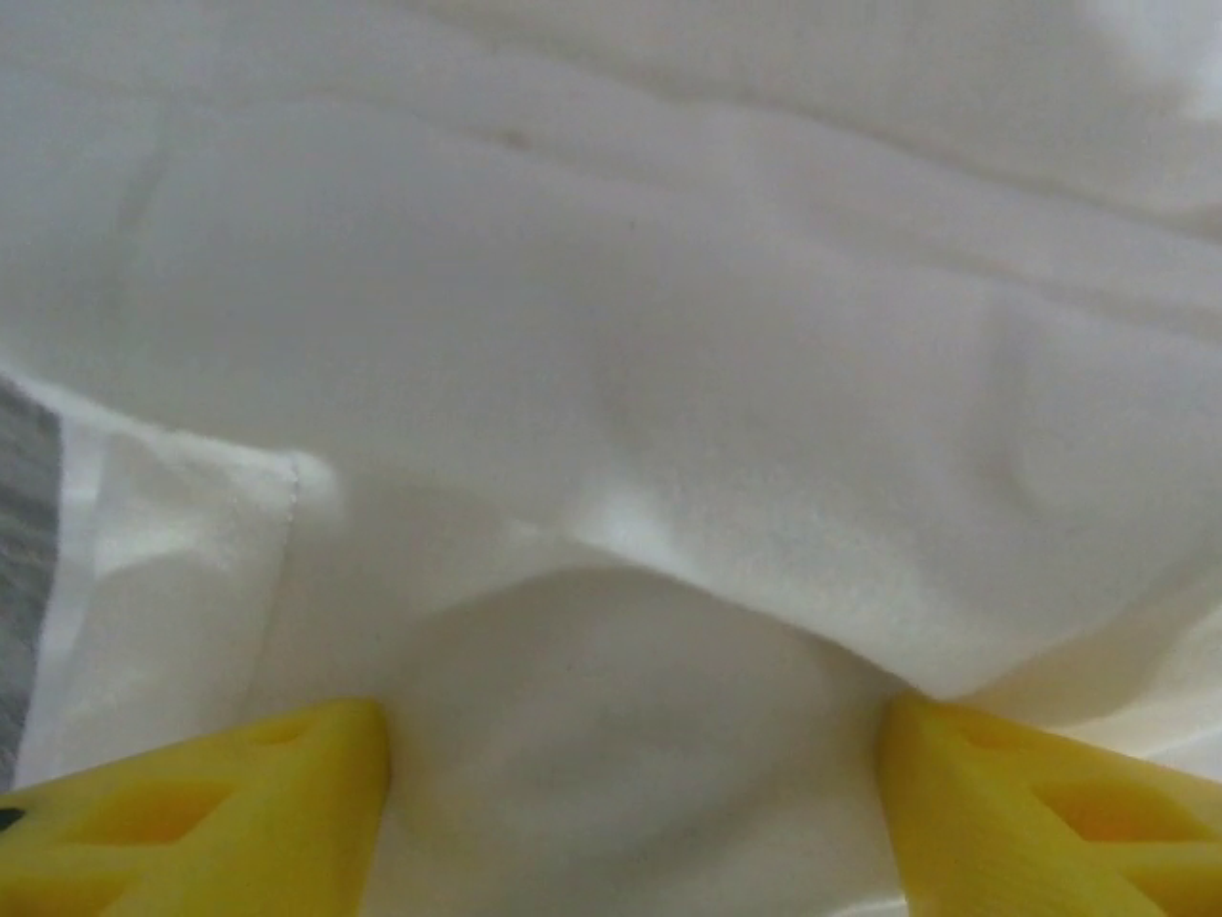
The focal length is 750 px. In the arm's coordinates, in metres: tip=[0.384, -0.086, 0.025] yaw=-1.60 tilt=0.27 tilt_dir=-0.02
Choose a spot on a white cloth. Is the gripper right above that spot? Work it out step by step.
White cloth: pixel (604, 287)
Spot straight below the gripper: (630, 735)
Gap right in the image ≈ -0.003 m
Gap up in the image ≈ 0.055 m
Image right, in the arm's axes = (cos(yaw), sin(yaw)) = (cos(-1.60), sin(-1.60)) = (-0.029, -1.000)
Image up, in the arm's axes = (-sin(yaw), cos(yaw)) = (1.000, -0.029)
Move = gap right × image right + gap up × image up = -0.003 × (-0.029, -1.000) + 0.055 × (1.000, -0.029) = (0.055, 0.001) m
Target = tip + move = (0.384, -0.086) + (0.055, 0.001) = (0.439, -0.085) m
Distance to move = √(0.055² + 0.001²) = 0.055 m
Lined up (within 0.02 m)? 0.055 ≥ 0.02, so no
